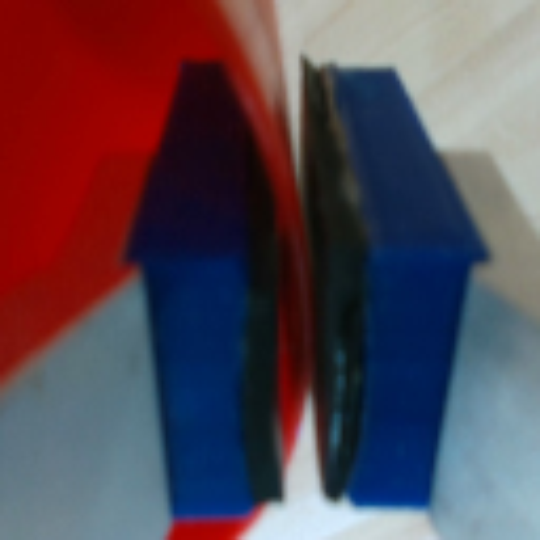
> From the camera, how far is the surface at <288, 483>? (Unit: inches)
10.4 in
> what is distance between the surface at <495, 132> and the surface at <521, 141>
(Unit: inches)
0.4 in
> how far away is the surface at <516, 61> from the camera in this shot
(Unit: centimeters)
14.7 cm
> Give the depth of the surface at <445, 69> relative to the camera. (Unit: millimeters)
146 mm
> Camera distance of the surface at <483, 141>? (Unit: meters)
0.161 m
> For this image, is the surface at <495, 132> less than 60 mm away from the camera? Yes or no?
no
